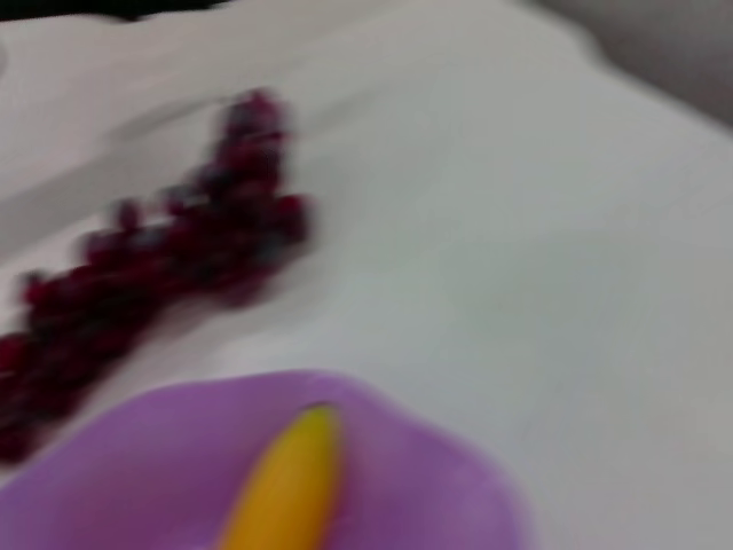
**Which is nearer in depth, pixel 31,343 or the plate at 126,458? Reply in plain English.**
In the comparison between pixel 31,343 and the plate at 126,458, the closer to the camera is the plate at 126,458.

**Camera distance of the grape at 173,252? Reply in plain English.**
The camera sees the grape at 173,252 at a depth of 37.8 cm.

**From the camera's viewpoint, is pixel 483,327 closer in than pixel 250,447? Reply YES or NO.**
NO

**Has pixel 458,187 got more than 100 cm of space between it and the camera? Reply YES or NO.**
NO

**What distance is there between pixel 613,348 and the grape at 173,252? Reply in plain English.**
Measured in 3D, the distance from pixel 613,348 to the grape at 173,252 is 24.1 cm.

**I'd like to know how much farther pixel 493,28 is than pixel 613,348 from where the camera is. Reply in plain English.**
Depth-wise, pixel 493,28 exceeds pixel 613,348 by 24.4 cm.

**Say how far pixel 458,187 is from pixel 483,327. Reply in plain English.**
Measured point to point, pixel 458,187 and pixel 483,327 are 12.2 cm apart.

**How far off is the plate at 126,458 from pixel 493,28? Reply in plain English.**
The distance from pixel 493,28 to the plate at 126,458 is 48.3 cm.

